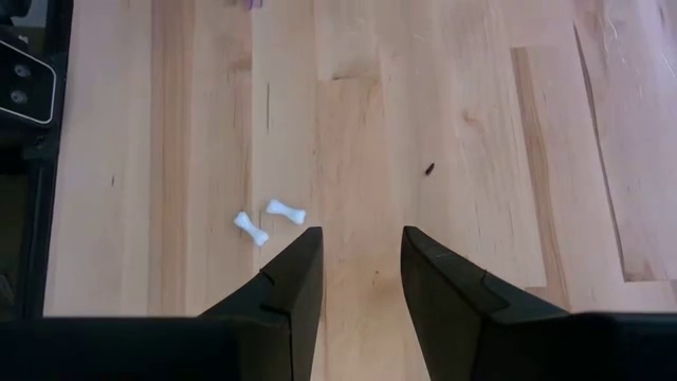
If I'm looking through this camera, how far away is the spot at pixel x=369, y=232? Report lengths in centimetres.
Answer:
21.5
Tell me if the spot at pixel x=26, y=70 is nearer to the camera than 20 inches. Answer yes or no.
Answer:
Yes
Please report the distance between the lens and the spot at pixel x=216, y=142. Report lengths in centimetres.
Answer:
23.4
